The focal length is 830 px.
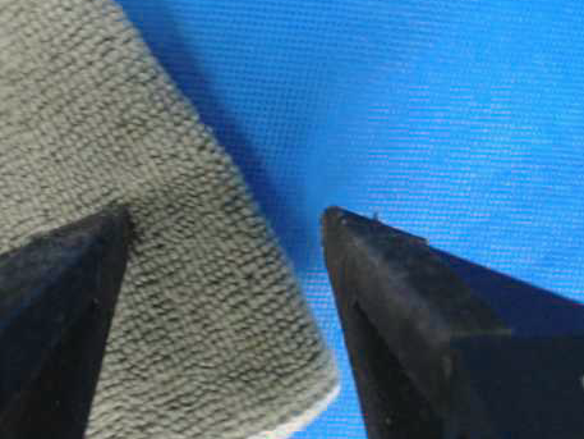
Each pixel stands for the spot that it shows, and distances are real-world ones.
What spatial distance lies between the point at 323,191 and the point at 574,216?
0.169 ft

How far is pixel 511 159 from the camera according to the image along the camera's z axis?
16.7cm

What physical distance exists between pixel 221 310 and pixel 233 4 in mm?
59

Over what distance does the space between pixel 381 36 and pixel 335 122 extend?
0.060ft

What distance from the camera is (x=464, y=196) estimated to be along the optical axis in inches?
6.55

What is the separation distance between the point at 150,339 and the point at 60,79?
2.13 inches

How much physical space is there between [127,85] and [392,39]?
5.2 centimetres

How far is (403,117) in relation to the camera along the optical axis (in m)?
0.162

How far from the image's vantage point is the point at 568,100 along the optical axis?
166 mm

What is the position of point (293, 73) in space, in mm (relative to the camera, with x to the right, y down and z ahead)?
(0, -28, 157)

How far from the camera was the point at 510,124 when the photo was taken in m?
0.165

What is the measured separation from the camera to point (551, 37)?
163 mm

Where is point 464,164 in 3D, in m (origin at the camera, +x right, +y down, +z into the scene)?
(0.034, -0.011, 0.165)

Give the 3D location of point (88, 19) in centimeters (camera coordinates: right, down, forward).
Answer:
(-4.0, -3.9, 16.1)

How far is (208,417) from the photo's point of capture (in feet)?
0.536

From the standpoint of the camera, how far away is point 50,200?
0.161 m

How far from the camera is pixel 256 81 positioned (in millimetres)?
157

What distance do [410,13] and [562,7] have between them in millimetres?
30
